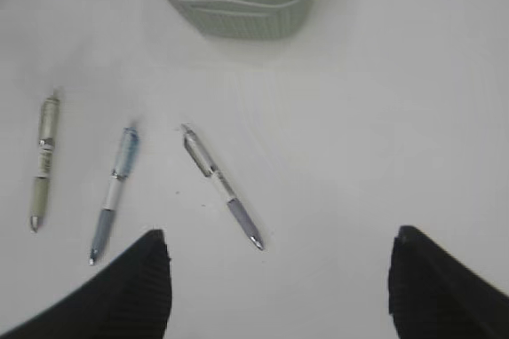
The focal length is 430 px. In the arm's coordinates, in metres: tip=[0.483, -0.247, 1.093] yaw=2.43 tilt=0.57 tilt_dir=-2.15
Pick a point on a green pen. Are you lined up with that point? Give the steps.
Green pen: at (43, 161)
Going straight down, the gripper lands at: (299, 216)
Offset right in the image ~ -0.259 m
Offset up in the image ~ 0.060 m
Image right, in the arm's axes = (cos(yaw), sin(yaw)) = (cos(2.43), sin(2.43)) = (-0.757, 0.653)
Image up, in the arm's axes = (-sin(yaw), cos(yaw)) = (-0.653, -0.757)
Move = offset right * image right + offset up * image up = -0.259 * (-0.757, 0.653) + 0.060 * (-0.653, -0.757) = (0.157, -0.215) m
New position = tip + move = (0.483, -0.247) + (0.157, -0.215) = (0.640, -0.462) m
Distance to move = sqrt(0.157**2 + (-0.215)**2) = 0.266 m
Lined up (within 0.02 m)? 0.266 >= 0.02, so no
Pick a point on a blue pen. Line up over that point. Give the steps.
Blue pen: at (113, 193)
Going straight down, the gripper lands at: (299, 216)
Offset right in the image ~ -0.185 m
Offset up in the image ~ 0.026 m
Image right, in the arm's axes = (cos(yaw), sin(yaw)) = (cos(2.43), sin(2.43)) = (-0.757, 0.653)
Image up, in the arm's axes = (-sin(yaw), cos(yaw)) = (-0.653, -0.757)
Move = offset right * image right + offset up * image up = -0.185 * (-0.757, 0.653) + 0.026 * (-0.653, -0.757) = (0.123, -0.140) m
New position = tip + move = (0.483, -0.247) + (0.123, -0.140) = (0.606, -0.387) m
Distance to move = sqrt(0.123**2 + (-0.140)**2) = 0.186 m
Lined up before the move (within 0.02 m)? 0.186 >= 0.02, so no
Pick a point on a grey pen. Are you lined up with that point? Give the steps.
Grey pen: at (220, 185)
Going straight down, the gripper lands at: (299, 216)
Offset right in the image ~ -0.078 m
Offset up in the image ~ 0.032 m
Image right, in the arm's axes = (cos(yaw), sin(yaw)) = (cos(2.43), sin(2.43)) = (-0.757, 0.653)
Image up, in the arm's axes = (-sin(yaw), cos(yaw)) = (-0.653, -0.757)
Move = offset right * image right + offset up * image up = -0.078 * (-0.757, 0.653) + 0.032 * (-0.653, -0.757) = (0.038, -0.075) m
New position = tip + move = (0.483, -0.247) + (0.038, -0.075) = (0.521, -0.322) m
Distance to move = sqrt(0.038**2 + (-0.075)**2) = 0.084 m
Lined up (within 0.02 m)? 0.084 >= 0.02, so no
